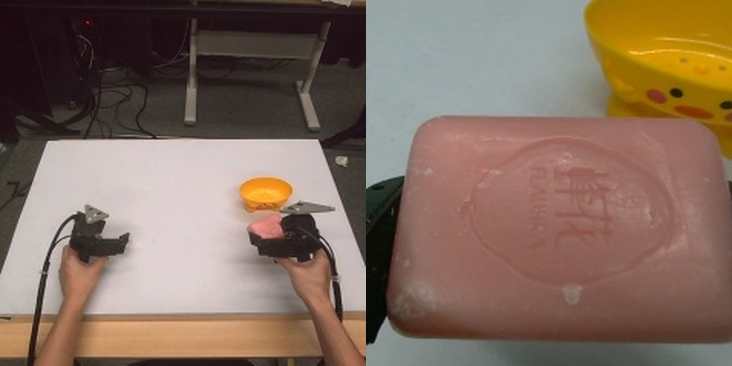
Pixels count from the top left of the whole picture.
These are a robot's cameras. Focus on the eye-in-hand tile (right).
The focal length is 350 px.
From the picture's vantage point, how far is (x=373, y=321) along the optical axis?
7.1 cm

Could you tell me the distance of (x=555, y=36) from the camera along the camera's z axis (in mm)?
251

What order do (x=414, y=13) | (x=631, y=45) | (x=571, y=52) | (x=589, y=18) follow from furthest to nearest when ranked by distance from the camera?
(x=414, y=13) > (x=571, y=52) > (x=631, y=45) > (x=589, y=18)

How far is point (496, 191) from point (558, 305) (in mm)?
27

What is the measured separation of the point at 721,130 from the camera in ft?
0.62

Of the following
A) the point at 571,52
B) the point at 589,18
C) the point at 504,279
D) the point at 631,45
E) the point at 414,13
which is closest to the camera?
the point at 504,279

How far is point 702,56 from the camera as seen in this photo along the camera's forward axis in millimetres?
196

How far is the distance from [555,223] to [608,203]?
0.01 metres

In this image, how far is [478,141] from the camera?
0.261 feet

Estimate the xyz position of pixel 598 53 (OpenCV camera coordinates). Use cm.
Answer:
(2.3, -6.1, 16.6)

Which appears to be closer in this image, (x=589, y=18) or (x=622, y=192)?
(x=622, y=192)

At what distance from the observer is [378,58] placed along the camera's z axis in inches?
9.80

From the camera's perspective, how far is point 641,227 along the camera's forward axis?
2.91 inches

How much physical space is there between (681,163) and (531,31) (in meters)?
0.21

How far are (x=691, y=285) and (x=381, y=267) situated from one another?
65 millimetres

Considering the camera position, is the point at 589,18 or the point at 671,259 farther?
the point at 589,18

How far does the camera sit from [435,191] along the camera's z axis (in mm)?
75

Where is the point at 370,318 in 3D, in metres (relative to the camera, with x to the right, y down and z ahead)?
(-0.037, 0.028, 0.070)

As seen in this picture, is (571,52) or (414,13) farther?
(414,13)

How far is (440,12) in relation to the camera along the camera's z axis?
27.3cm

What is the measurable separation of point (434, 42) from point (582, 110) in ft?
0.42

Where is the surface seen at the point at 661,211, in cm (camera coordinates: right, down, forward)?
(2.4, 0.6, 7.5)

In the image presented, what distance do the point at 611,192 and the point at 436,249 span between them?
39 mm
